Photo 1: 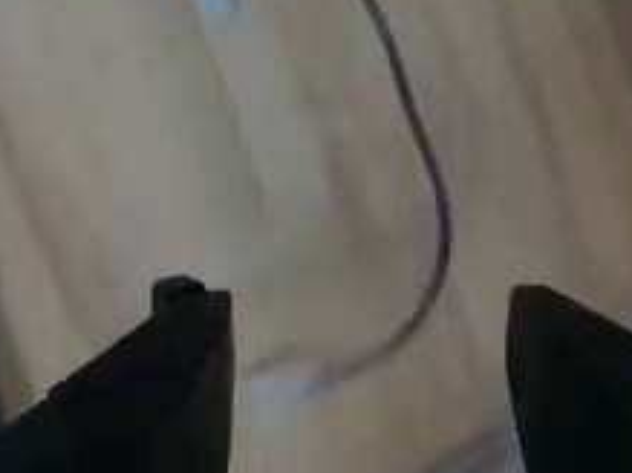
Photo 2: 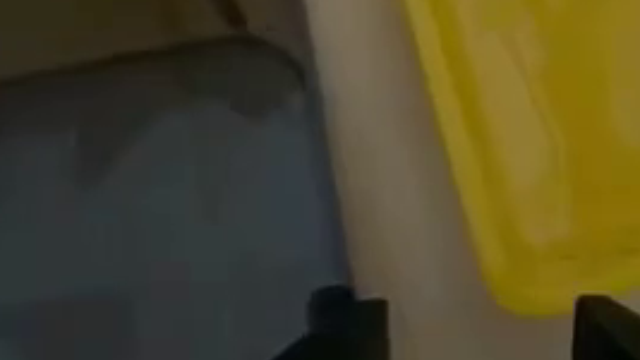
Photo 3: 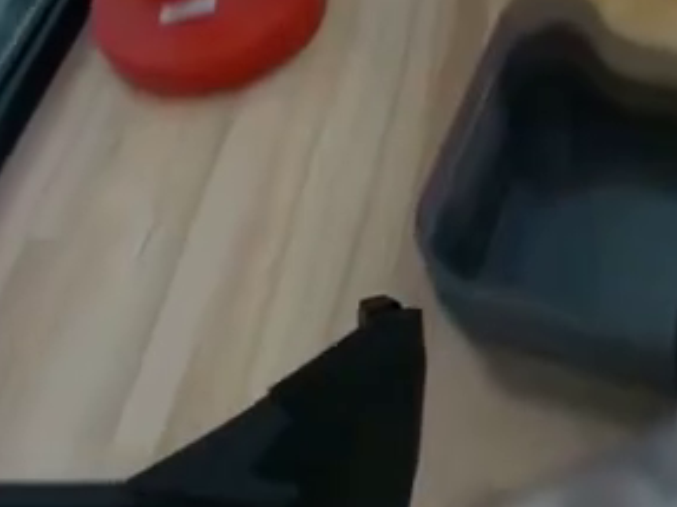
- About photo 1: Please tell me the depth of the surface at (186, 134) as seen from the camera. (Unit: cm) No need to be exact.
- Approximately 30 cm.
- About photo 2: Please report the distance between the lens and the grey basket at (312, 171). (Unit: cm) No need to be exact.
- Approximately 20 cm.
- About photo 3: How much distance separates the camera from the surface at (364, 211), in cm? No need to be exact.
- Approximately 41 cm.
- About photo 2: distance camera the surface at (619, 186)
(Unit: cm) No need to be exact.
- Approximately 18 cm.
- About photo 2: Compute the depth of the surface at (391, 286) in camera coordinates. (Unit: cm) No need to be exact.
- Approximately 19 cm.
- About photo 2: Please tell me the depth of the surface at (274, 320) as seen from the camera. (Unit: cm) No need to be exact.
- Approximately 19 cm.
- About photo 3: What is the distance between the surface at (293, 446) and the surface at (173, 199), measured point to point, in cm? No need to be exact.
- Approximately 39 cm.
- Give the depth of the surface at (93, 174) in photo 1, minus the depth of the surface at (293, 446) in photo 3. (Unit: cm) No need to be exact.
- 25 cm.
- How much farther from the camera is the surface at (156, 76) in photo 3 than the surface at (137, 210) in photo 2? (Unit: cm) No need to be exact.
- 28 cm.
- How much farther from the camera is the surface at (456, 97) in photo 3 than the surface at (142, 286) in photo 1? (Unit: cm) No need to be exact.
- 12 cm.
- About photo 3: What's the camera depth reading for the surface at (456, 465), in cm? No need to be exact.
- Approximately 34 cm.
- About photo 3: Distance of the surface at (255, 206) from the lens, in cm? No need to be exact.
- Approximately 43 cm.
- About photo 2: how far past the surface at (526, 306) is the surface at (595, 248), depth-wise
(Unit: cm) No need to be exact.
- Approximately 5 cm.
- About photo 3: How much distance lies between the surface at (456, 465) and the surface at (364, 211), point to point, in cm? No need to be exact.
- Approximately 14 cm.
